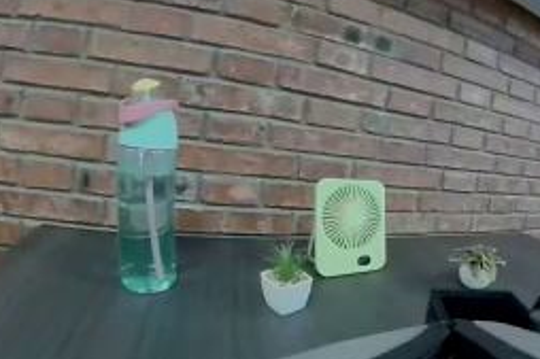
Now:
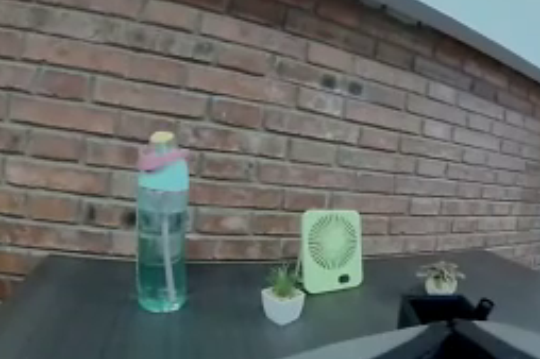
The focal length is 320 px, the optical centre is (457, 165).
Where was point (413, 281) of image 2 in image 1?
[444, 266]
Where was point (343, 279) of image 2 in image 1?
[362, 261]
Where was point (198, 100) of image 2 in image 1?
[204, 54]
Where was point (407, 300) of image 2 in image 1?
[433, 290]
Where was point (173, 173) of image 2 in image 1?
[157, 127]
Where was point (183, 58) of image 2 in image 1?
[188, 7]
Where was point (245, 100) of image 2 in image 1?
[257, 54]
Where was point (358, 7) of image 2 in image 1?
out of view
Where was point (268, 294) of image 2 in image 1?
[269, 277]
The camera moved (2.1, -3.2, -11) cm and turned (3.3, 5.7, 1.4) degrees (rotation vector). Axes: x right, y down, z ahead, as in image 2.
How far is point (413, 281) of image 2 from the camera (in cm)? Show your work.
In image 1: (444, 266)
Lens distortion: small
Without the rotation = (444, 266) rotated by (-3.3, -5.7, -1.4) degrees = (414, 288)
Disparity in y = 288 - 281 = 7 px, too small to triangulate
Depth ≈ 74.4 cm
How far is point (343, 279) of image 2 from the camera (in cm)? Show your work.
In image 1: (362, 261)
Lens distortion: too large to triangulate
Depth ≈ 62.7 cm
